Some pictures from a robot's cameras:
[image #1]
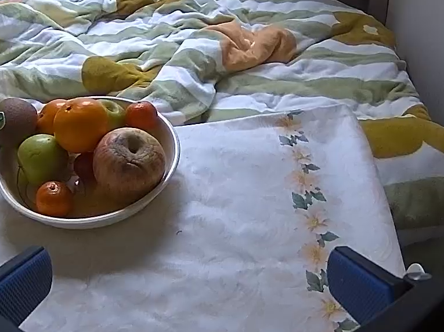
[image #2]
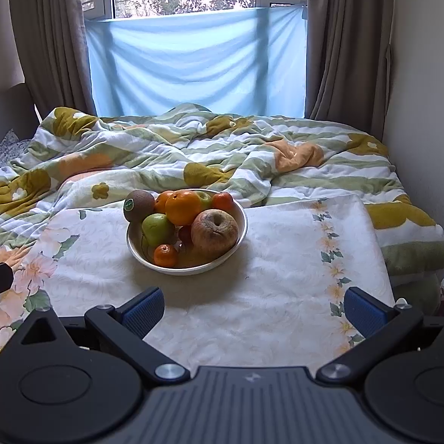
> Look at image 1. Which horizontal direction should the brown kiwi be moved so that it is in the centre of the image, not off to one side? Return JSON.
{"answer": "right"}
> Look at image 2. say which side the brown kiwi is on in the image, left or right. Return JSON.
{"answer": "left"}
